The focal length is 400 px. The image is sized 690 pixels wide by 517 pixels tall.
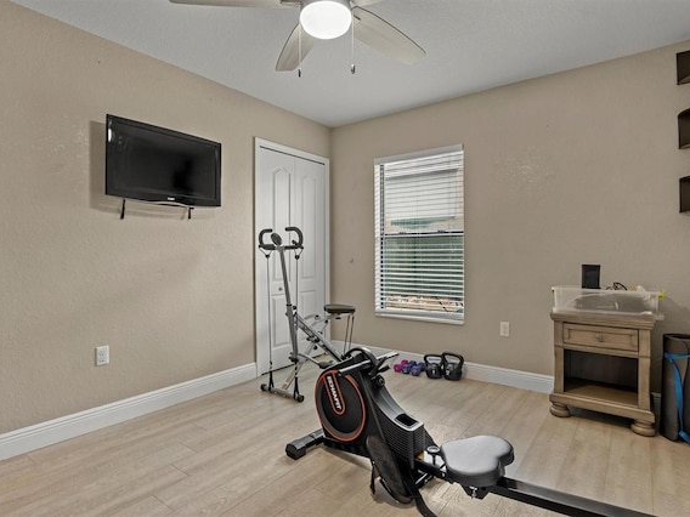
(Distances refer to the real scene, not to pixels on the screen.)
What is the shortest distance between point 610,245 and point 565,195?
1.70 ft

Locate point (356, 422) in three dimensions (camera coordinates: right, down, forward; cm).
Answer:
(6, 90, 221)

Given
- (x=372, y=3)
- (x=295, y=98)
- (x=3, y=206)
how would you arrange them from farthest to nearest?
(x=295, y=98) > (x=3, y=206) > (x=372, y=3)

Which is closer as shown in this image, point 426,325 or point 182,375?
point 182,375

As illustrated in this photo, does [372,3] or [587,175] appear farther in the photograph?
[587,175]

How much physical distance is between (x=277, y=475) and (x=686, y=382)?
2.51m

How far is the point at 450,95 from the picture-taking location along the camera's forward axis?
3771mm

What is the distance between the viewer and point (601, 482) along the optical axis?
2048 mm

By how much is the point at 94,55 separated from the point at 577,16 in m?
3.20

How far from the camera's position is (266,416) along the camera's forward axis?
9.69ft

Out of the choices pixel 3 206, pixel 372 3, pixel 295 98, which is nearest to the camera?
pixel 372 3

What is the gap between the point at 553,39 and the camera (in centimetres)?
277

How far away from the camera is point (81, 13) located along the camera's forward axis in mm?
2548

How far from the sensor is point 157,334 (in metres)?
3.14

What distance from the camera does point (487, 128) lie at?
144 inches

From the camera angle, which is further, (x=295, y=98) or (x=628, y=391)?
(x=295, y=98)

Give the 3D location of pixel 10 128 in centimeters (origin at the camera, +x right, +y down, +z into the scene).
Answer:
(-200, -78, 243)

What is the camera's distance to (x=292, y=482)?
6.90ft

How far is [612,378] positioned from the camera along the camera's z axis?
3.03 m

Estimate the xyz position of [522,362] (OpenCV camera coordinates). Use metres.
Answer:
(1.56, 0.91, 3.50)

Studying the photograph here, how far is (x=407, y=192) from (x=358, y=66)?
145 centimetres

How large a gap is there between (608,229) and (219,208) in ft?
10.5

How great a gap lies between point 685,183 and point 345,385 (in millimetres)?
2741
